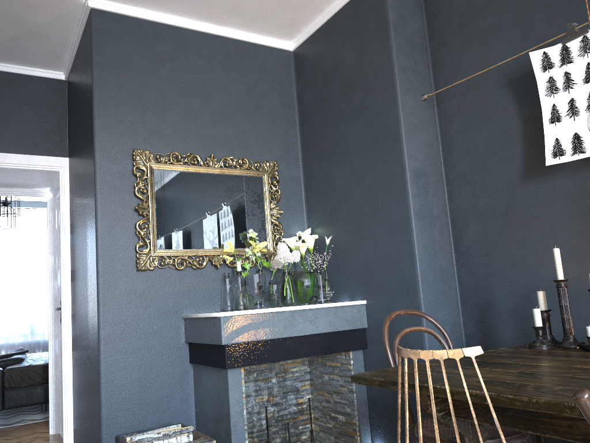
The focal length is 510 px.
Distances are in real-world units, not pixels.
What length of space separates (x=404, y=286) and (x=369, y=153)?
0.87m

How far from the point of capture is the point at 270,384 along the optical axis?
3431 millimetres

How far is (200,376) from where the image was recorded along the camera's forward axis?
310 centimetres

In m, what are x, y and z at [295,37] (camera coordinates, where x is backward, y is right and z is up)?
(-3.93, 0.00, 1.47)

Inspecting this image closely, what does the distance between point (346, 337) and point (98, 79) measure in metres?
2.23

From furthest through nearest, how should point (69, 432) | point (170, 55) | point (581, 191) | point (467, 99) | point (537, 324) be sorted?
point (69, 432) > point (170, 55) > point (467, 99) > point (581, 191) > point (537, 324)

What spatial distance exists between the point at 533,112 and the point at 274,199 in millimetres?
1813

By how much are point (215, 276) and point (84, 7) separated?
6.36 feet

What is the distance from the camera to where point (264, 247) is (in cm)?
360

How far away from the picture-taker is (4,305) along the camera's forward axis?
25.0ft

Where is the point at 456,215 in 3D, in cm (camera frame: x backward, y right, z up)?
(-300, 95, 8)

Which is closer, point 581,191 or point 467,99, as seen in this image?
point 581,191

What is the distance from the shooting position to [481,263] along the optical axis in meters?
2.84

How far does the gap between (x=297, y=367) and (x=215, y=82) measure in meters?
2.09

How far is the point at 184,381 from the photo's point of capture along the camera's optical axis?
3.18m

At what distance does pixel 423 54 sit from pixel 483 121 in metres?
0.63

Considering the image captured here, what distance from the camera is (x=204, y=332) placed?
9.63 feet

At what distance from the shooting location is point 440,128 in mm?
3110

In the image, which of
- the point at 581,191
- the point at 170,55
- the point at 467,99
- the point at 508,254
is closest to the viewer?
the point at 581,191

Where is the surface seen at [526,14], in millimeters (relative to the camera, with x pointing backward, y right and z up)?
(-2618, 1185, 1103)

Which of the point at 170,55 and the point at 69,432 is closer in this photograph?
the point at 170,55

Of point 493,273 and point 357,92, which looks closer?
point 493,273

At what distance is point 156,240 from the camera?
3.21m
